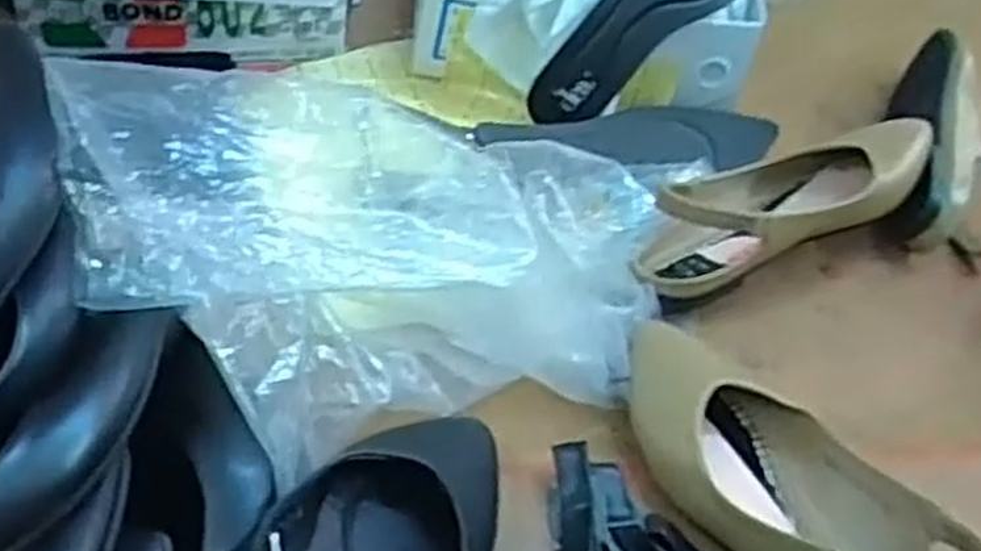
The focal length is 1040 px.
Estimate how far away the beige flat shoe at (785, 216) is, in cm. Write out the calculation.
Opposite edges: (636, 259), (923, 174)
Physical size across the line of sight ≈ 19.7 cm
Size in pixels = √((923 − 636)² + (259 − 174)²) = 299 px
Depth = focal length × physical size / size in pixels = 1040 × 19.7 / 299 = 68.5 cm
